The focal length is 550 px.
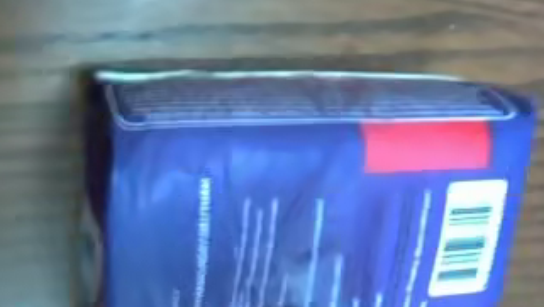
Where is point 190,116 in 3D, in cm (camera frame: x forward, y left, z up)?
(12.8, 1.9, 0.9)

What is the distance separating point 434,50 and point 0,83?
0.482ft

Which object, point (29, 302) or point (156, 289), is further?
point (29, 302)

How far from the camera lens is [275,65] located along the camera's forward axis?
0.605 feet

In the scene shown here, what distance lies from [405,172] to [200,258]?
0.057 meters

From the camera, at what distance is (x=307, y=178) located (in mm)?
138

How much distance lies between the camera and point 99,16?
0.519 feet

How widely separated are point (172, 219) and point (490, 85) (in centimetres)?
14.6

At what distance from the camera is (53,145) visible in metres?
0.161

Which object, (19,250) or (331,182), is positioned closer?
(331,182)

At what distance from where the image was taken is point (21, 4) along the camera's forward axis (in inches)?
5.85

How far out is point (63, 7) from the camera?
0.504 feet

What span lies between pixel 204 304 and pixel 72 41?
3.35 inches

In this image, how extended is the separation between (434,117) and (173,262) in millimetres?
78

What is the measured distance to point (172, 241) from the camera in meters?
0.128

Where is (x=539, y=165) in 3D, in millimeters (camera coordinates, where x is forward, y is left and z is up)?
(241, -106, -5)

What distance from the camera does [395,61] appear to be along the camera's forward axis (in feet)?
0.663

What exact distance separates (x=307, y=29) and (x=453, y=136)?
0.198 feet

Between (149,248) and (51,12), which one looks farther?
(51,12)

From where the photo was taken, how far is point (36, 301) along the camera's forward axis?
170 mm

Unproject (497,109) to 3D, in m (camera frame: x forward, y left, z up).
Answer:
(0.162, -0.060, 0.012)
